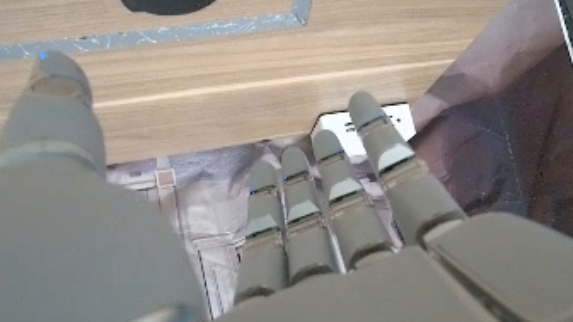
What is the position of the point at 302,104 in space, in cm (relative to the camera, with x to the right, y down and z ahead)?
(2.1, -6.6, 50.9)

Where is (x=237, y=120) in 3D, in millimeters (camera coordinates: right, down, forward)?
(-64, -48, 509)

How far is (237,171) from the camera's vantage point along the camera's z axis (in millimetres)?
604

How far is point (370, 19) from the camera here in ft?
1.21

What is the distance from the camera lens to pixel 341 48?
405mm

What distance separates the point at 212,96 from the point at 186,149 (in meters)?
0.15

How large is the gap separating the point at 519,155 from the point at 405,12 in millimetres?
386

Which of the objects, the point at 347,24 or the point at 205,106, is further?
the point at 205,106

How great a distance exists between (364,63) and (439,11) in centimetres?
9.2

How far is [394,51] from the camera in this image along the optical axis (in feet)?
1.42

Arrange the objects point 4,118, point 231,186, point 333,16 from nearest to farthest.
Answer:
1. point 333,16
2. point 4,118
3. point 231,186

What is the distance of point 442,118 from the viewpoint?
632 millimetres

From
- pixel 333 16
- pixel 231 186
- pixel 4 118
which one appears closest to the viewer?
pixel 333 16

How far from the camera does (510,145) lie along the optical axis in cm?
62.8

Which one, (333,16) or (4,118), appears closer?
(333,16)

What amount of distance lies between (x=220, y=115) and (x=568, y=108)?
51.6 centimetres

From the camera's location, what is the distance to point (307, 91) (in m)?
0.48

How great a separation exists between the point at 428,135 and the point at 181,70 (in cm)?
42.5

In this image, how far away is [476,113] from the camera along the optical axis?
2.089ft

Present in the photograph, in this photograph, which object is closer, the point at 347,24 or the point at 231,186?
the point at 347,24

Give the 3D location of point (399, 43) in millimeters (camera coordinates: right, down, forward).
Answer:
(122, -114, 418)

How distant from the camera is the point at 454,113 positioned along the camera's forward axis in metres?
0.63

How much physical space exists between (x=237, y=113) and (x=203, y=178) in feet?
0.50
